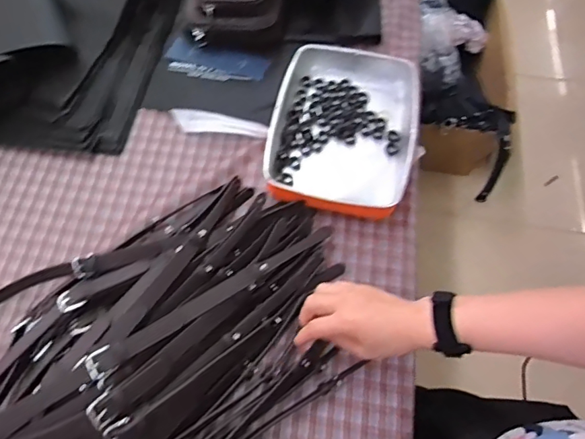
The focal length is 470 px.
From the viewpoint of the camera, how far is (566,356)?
42.9 cm

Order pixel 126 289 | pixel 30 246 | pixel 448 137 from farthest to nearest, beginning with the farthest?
pixel 448 137 → pixel 30 246 → pixel 126 289

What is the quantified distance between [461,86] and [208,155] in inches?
38.23

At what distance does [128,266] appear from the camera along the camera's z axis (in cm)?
59.0

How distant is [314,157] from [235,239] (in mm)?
177

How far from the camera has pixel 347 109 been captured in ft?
2.366

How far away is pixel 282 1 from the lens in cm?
77.3

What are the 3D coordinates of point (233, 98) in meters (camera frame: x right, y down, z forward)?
(-0.099, -0.200, 0.756)

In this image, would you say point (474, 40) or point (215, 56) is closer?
point (215, 56)

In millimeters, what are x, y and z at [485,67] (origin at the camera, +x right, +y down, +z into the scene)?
(590, -471, 1443)

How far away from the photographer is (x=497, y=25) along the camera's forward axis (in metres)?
1.366

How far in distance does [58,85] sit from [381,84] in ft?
1.687

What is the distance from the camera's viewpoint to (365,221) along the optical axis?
66.1cm

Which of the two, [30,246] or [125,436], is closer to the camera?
[125,436]

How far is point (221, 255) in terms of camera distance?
0.603 meters

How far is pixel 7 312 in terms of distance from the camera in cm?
61.4

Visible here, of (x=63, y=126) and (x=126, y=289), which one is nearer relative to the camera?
(x=126, y=289)

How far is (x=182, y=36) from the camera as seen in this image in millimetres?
786

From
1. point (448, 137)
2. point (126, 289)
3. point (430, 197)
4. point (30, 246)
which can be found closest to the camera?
point (126, 289)

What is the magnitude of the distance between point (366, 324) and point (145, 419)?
244mm

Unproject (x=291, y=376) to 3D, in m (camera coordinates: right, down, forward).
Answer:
(-0.002, 0.180, 0.563)

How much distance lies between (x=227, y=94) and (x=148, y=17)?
8.24 inches

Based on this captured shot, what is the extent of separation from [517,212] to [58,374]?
4.192 ft
